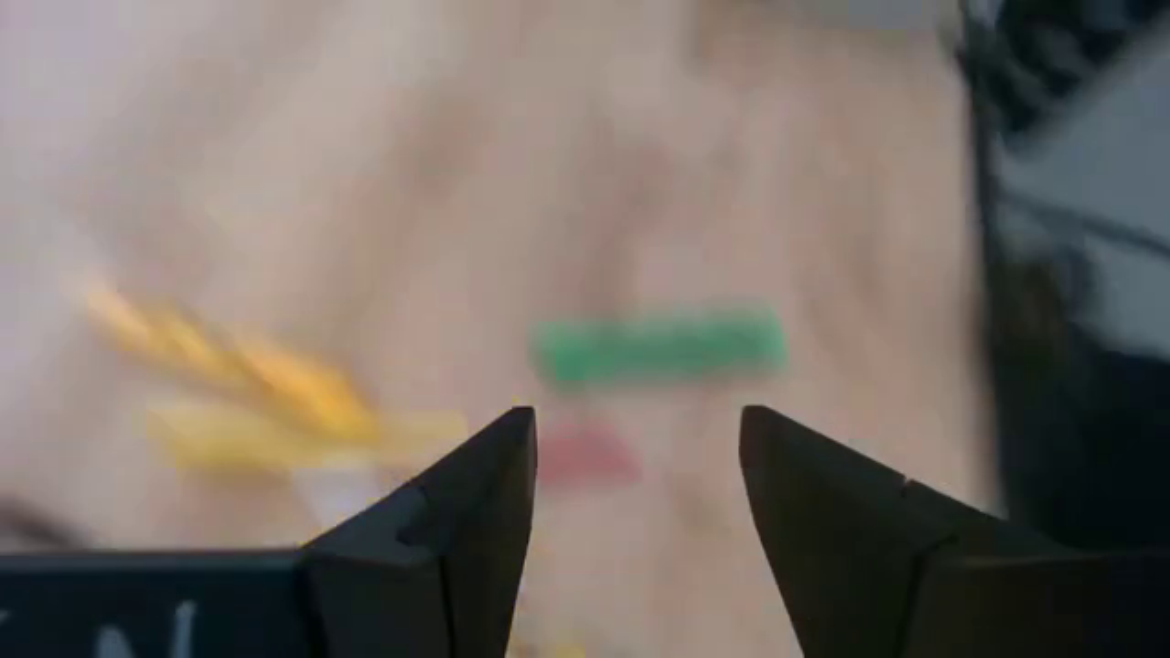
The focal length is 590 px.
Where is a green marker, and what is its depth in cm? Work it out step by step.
Pixel: (671, 346)
Edges: (536, 357), (781, 339)
Size in pixels = sqrt((781 - 536)^2 + (357 - 339)^2) = 246 px
Real size ≈ 13.0 cm
Depth = focal length * real size / size in pixels = 590 * 13.0 / 246 = 31.2 cm
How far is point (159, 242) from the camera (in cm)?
29.5
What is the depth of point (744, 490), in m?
0.275
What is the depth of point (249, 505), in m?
0.245
